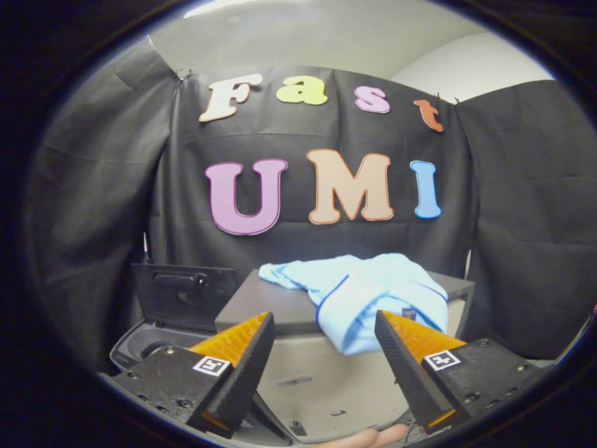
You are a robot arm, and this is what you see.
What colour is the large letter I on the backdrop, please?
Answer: Bright blue
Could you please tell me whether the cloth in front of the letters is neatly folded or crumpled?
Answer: The cloth is crumpled.
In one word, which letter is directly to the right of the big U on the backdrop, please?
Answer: M
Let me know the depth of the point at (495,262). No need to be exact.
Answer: 25 inches
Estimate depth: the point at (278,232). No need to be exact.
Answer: 28 inches
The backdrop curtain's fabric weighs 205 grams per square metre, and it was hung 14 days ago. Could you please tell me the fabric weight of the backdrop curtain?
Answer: The backdrop curtain's fabric weighs 205 grams per square metre.
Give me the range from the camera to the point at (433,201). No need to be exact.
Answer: 29 inches
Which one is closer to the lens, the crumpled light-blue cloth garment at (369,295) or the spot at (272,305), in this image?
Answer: the crumpled light-blue cloth garment
